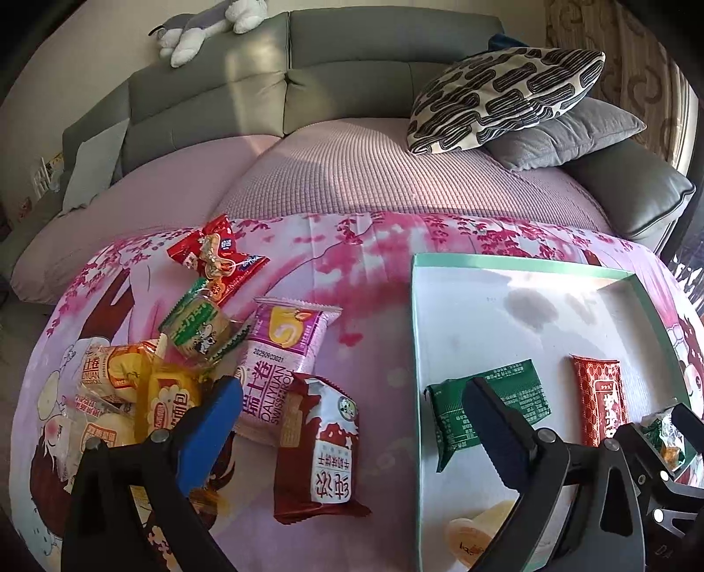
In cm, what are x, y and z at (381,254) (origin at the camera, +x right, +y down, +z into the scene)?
(2.9, -4.5, 25.1)

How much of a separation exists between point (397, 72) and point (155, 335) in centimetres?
87.2

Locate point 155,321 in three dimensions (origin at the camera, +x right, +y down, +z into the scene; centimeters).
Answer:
(-18.5, 1.8, 20.8)

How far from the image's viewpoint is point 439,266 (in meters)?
0.213

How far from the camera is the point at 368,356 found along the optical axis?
0.187 meters

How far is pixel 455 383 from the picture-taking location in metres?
0.141

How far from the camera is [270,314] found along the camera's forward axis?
6.86 inches

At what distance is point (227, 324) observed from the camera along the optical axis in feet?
0.632

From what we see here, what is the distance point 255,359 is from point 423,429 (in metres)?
0.110

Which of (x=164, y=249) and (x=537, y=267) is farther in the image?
(x=164, y=249)

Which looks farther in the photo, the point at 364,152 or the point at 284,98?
the point at 284,98

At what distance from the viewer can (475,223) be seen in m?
0.276

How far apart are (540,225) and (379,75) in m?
0.679

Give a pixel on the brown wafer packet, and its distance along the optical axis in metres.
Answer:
[319, 449], 0.112 metres

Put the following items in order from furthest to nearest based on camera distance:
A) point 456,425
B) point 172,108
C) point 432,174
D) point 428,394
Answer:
point 172,108
point 432,174
point 428,394
point 456,425

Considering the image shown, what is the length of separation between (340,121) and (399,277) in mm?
623

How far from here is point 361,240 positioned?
0.876ft

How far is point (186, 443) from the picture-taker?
62mm
